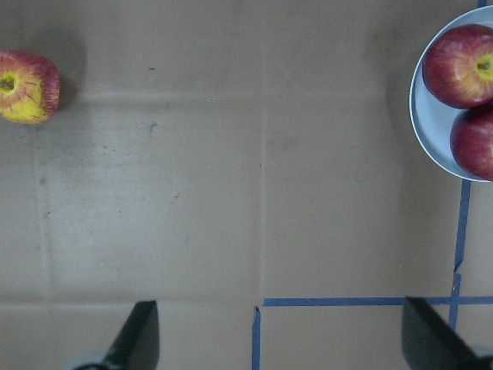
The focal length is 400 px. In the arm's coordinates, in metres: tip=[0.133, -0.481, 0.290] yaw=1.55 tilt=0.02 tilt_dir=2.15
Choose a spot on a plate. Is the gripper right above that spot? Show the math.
Plate: pixel (433, 118)
Where the gripper would land: (255, 189)
Gap right in the image ≈ 0.196 m
Gap up in the image ≈ 0.074 m
Image right, in the arm's axes = (cos(yaw), sin(yaw)) = (cos(1.55), sin(1.55)) = (0.021, 1.000)
Image up, in the arm's axes = (-sin(yaw), cos(yaw)) = (-1.000, 0.021)
Move = gap right * image right + gap up * image up = 0.196 * (0.021, 1.000) + 0.074 * (-1.000, 0.021) = (-0.070, 0.198) m
Target = tip + move = (0.133, -0.481) + (-0.070, 0.198) = (0.063, -0.283) m
Distance to move = sqrt((-0.070)^2 + 0.198^2) = 0.210 m
Lined up (within 0.02 m)? 0.210 >= 0.02, so no
